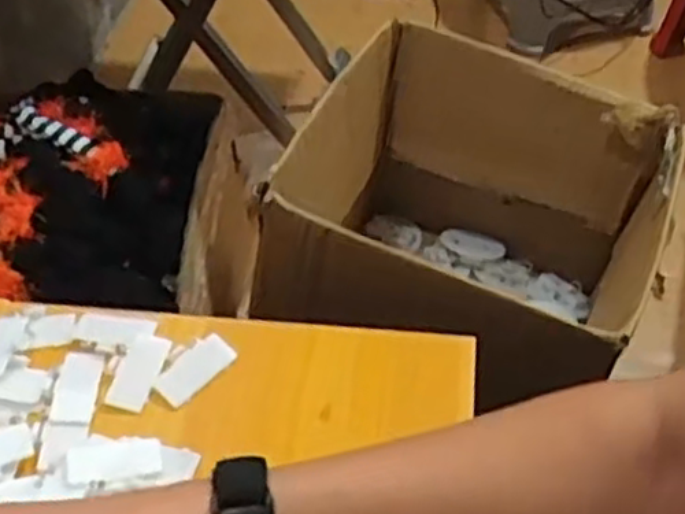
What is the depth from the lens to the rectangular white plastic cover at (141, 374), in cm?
52.4
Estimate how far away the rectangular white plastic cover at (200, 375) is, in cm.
52.8
